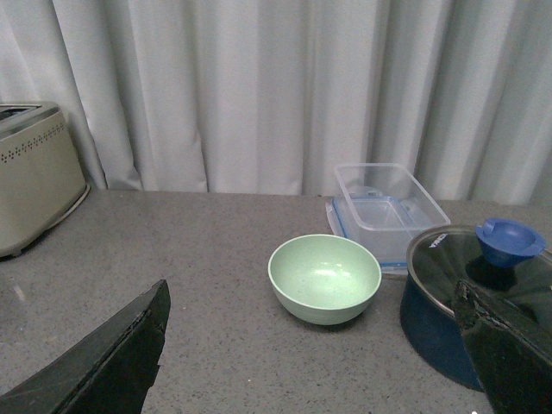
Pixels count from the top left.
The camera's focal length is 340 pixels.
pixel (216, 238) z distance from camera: 57 centimeters
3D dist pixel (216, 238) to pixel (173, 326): 19 centimeters
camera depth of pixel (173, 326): 41 centimeters
